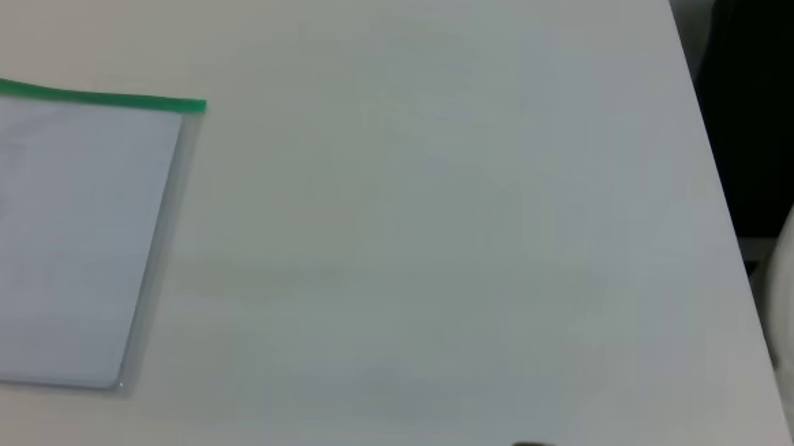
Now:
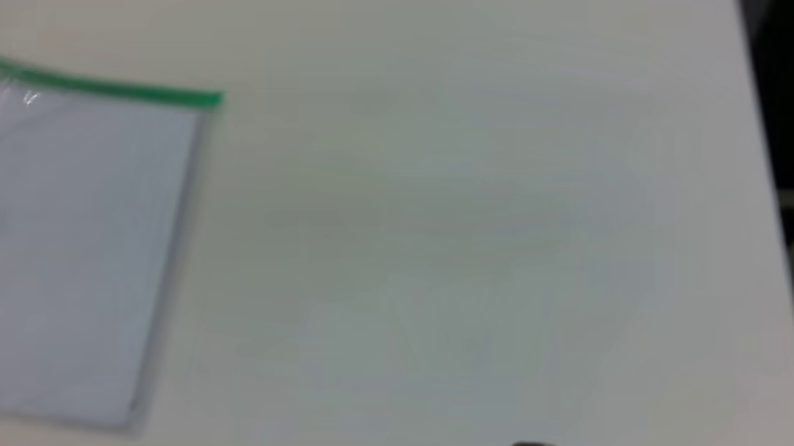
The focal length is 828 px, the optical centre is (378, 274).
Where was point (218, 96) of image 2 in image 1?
[202, 103]
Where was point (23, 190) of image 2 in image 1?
[15, 182]
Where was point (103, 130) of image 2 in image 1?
[92, 132]
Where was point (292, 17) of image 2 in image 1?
[271, 44]
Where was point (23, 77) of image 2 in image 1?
[19, 89]
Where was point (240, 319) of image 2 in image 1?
[221, 293]
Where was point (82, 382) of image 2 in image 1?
[65, 348]
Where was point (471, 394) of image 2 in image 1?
[445, 358]
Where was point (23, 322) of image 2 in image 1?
[9, 295]
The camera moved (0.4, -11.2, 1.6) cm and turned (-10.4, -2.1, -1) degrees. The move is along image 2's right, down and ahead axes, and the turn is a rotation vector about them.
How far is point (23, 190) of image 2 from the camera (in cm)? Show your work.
Match in image 1: (15, 182)
Lens distortion: small
Without the rotation = (15, 182) rotated by (10.4, 2.1, 1) degrees = (41, 21)
Disparity in y = 21 - 190 = -169 px
Pixels from centre = 21 - 274 = -253 px
Depth = (focal length * move down - pixels from centre * move ahead) / disparity = (828 * (-11.2) - (-253) * 1.6) / (-169) = (-9273.6 - (-404.8)) / (-169) = -8868.8 / (-169) = 52.5 cm
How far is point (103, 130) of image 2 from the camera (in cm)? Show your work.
Match in image 1: (92, 132)
Lens distortion: small
Without the rotation = (92, 132) rotated by (10.4, 2.1, 1) degrees = (116, -32)
Disparity in y = -32 - 130 = -162 px
Pixels from centre = -32 - 274 = -306 px
Depth = (focal length * move down - pixels from centre * move ahead) / disparity = (828 * (-11.2) - (-306) * 1.6) / (-162) = (-9273.6 - (-489.6)) / (-162) = -8784 / (-162) = 54.2 cm
